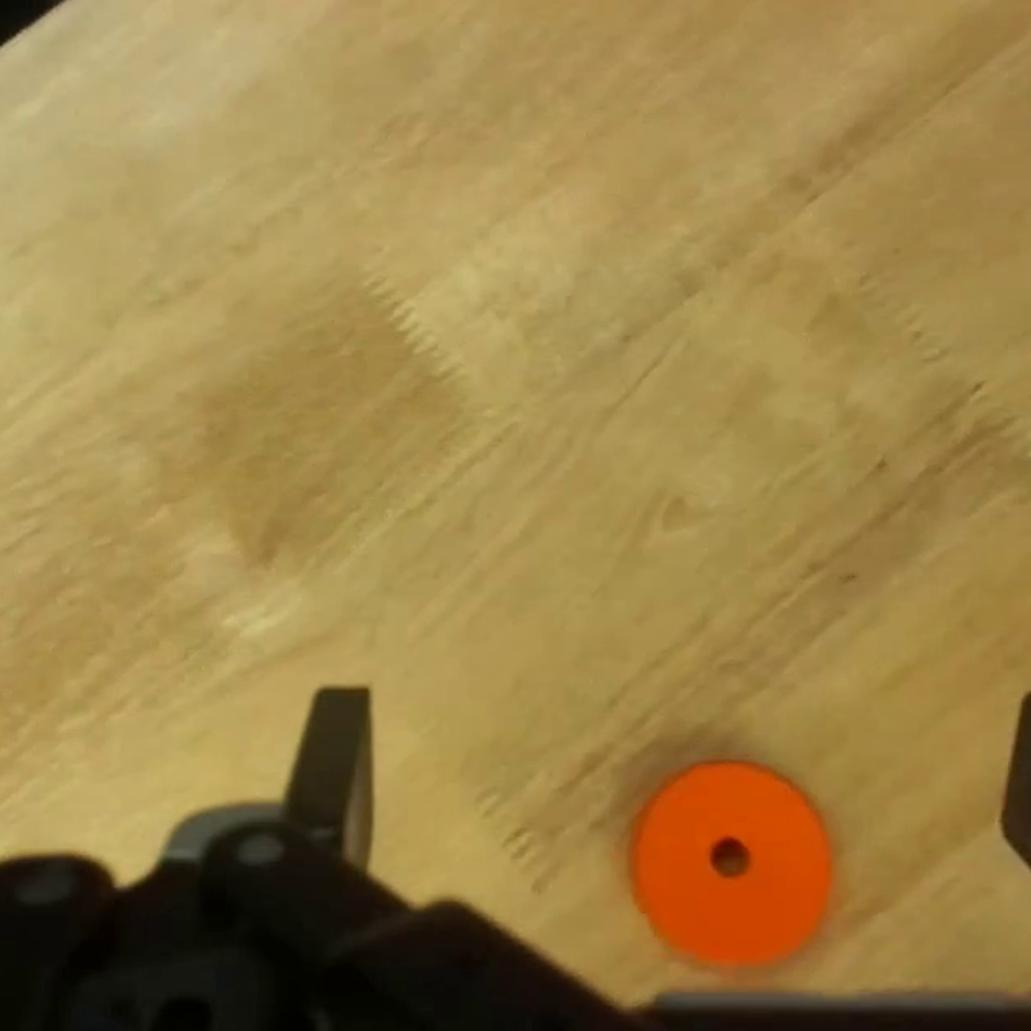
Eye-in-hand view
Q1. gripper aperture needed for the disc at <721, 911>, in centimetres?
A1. 3.8 centimetres, roughly.

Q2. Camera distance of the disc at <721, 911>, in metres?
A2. It's 0.222 metres away.

